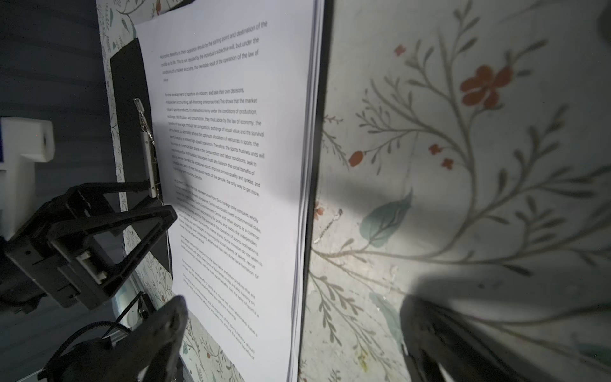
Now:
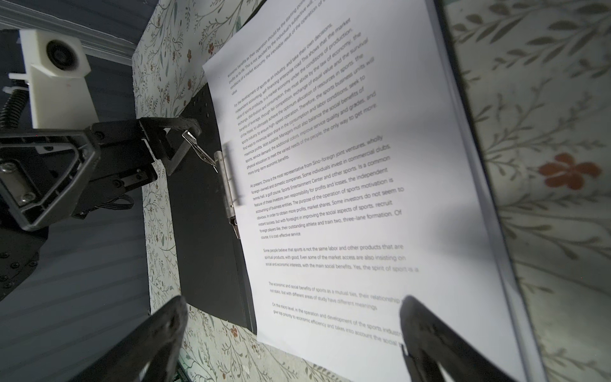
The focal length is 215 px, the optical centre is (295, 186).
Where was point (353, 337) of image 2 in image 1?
out of view
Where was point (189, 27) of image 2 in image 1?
out of view
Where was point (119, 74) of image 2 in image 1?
out of view
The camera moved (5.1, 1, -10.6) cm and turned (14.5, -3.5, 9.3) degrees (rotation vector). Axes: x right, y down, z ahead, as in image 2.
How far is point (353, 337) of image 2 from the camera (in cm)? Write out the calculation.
In image 1: out of view, so can't triangulate
Depth ~ 16.2 cm
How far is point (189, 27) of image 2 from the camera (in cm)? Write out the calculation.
In image 1: out of view, so can't triangulate
Depth ~ 32.9 cm
